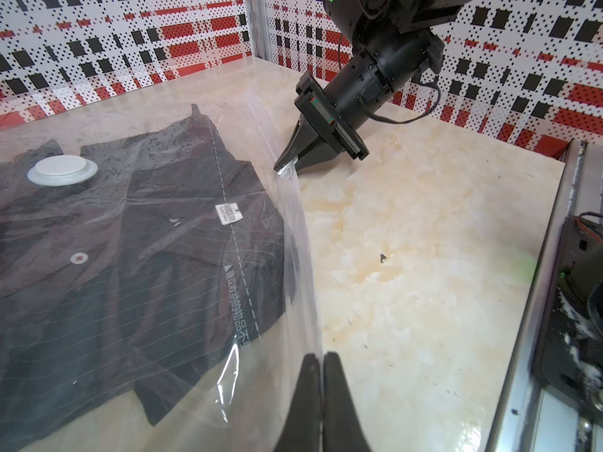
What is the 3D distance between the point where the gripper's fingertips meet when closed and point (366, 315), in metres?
0.13

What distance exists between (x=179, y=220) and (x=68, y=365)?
126 mm

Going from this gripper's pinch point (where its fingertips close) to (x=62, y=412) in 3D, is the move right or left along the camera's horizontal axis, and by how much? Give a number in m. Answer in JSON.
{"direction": "left", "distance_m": 0.147}

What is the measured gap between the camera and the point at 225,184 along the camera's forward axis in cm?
30.7

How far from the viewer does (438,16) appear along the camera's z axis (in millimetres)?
219

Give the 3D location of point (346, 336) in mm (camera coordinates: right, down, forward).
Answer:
(36, 82, 201)

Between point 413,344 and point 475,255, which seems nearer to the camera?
point 413,344

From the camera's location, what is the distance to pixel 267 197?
11.79 inches

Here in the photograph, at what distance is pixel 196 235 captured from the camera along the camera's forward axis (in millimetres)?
247

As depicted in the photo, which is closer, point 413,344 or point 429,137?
point 413,344

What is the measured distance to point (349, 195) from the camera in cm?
30.7

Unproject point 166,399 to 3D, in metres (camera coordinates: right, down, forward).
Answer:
(-0.085, 0.103, 0.168)

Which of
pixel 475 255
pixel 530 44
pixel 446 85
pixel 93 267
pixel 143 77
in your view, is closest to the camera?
pixel 93 267

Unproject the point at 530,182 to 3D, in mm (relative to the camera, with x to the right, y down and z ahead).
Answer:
(304, -54, 315)

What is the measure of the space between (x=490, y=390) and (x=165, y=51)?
77.6 centimetres

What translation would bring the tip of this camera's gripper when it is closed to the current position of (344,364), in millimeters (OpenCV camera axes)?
(26, 47, 93)

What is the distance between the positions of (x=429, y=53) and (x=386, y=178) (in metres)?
0.13

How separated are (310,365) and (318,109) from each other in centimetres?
23.3

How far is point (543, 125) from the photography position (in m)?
0.39

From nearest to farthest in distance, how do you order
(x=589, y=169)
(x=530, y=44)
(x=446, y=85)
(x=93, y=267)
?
(x=93, y=267), (x=589, y=169), (x=530, y=44), (x=446, y=85)

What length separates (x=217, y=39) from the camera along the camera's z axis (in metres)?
0.65

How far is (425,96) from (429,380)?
1.653 feet

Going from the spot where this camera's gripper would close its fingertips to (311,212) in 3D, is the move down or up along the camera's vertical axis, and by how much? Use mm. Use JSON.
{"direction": "up", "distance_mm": 64}

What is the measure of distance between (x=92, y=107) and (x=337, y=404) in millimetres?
661

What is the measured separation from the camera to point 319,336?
20.2 cm

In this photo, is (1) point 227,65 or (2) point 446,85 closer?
(2) point 446,85

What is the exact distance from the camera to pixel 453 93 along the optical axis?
0.46m
